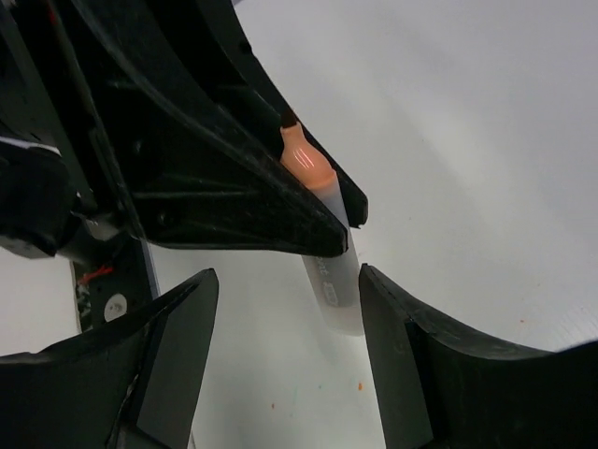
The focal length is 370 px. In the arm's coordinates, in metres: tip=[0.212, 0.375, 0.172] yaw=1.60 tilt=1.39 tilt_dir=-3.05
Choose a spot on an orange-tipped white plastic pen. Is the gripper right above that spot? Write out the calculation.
Orange-tipped white plastic pen: pixel (334, 275)
Spot straight below the gripper: (368, 343)
Offset right in the picture ≈ 0.018 m, after correcting for the viewing angle (in raw pixels, the point is left of the landing spot)
Offset up in the picture ≈ -0.001 m
Picture right, in the arm's axes = (cos(yaw), sin(yaw)) = (cos(1.60), sin(1.60)) = (-0.029, 1.000)
Picture up, in the arm's axes = (-sin(yaw), cos(yaw)) = (-1.000, -0.029)
Move = offset right · picture right + offset up · picture up = 0.018 · (-0.029, 1.000) + (-0.001) · (-1.000, -0.029) = (0.000, 0.018) m
New position = tip + move = (0.212, 0.375) + (0.000, 0.018) = (0.212, 0.393) m
Distance to move = √(0.000² + 0.018²) = 0.018 m
Lined up (within 0.02 m)? 0.018 < 0.02, so yes
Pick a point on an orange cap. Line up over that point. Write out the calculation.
Orange cap: pixel (302, 159)
Spot straight below the gripper: (368, 343)
Offset right in the picture ≈ 0.021 m, after correcting for the viewing angle (in raw pixels, the point is left of the landing spot)
Offset up in the picture ≈ 0.026 m
Picture right, in the arm's axes = (cos(yaw), sin(yaw)) = (cos(1.60), sin(1.60)) = (-0.029, 1.000)
Picture up, in the arm's axes = (-sin(yaw), cos(yaw)) = (-1.000, -0.029)
Move = offset right · picture right + offset up · picture up = 0.021 · (-0.029, 1.000) + 0.026 · (-1.000, -0.029) = (-0.027, 0.020) m
New position = tip + move = (0.212, 0.375) + (-0.027, 0.020) = (0.185, 0.395) m
Distance to move = √((-0.027)² + 0.020²) = 0.034 m
Lined up to begin with (within 0.02 m)? 0.034 ≥ 0.02, so no
